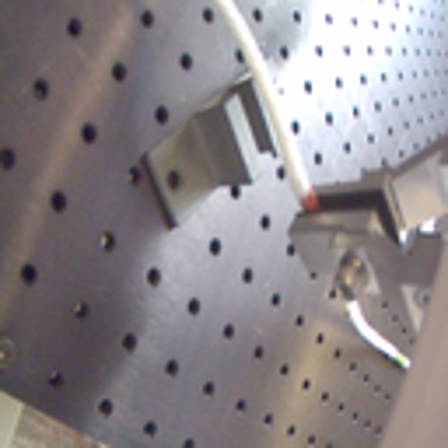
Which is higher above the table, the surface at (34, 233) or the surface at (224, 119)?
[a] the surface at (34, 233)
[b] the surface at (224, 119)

b

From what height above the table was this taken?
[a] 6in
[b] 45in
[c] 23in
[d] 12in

a

